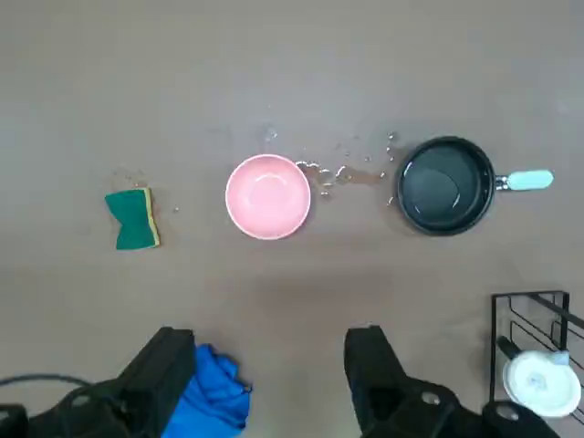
1. Dragging the sponge to the right in the image: away from the centre or toward the centre?
toward the centre
2. To close the gap between the handle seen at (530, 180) and the sponge by moving only the sponge, which way should the arm slide it in the image, right or left?
right
3. If the handle were pushed directly toward the centre of the photo, which way would it move in the image, left or right?
left
